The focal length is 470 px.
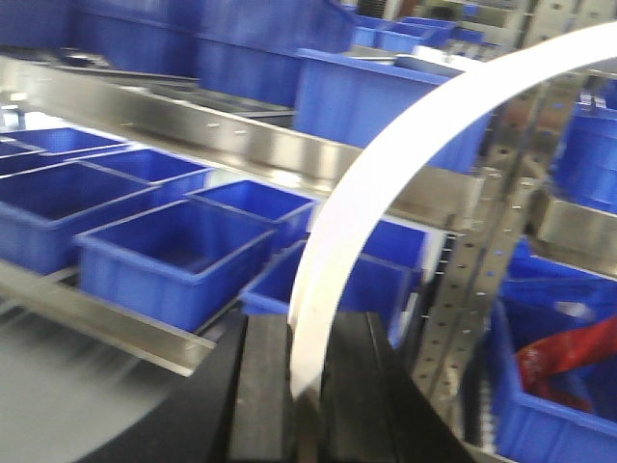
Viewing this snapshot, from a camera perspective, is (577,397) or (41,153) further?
(41,153)

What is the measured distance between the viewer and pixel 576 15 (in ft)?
2.764

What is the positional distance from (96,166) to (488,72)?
1.819 meters

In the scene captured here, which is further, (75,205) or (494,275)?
(75,205)

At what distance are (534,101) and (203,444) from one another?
96.4 cm

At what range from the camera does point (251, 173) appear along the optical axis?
36.22 inches

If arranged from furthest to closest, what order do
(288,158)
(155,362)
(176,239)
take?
(176,239), (155,362), (288,158)

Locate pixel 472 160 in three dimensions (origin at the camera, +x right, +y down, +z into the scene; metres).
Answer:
(0.315, -0.090, 0.860)

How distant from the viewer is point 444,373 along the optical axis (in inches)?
44.44

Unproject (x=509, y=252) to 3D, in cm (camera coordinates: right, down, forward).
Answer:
(43.5, 8.6, 98.3)

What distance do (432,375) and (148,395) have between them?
2.818 feet

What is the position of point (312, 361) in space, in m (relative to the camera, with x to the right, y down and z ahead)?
(0.003, 0.030, 0.093)

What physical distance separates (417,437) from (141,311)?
122.8 cm

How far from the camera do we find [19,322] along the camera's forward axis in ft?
5.464

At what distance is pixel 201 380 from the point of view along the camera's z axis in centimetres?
8.5

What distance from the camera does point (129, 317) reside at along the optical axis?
1.191 metres

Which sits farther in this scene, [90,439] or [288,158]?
[90,439]

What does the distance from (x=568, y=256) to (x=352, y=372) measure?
0.861m

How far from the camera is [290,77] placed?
139.5 cm

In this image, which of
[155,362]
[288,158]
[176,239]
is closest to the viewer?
[288,158]

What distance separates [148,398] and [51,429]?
0.266 m

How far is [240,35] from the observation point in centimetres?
138.7

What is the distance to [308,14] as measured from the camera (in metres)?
1.348
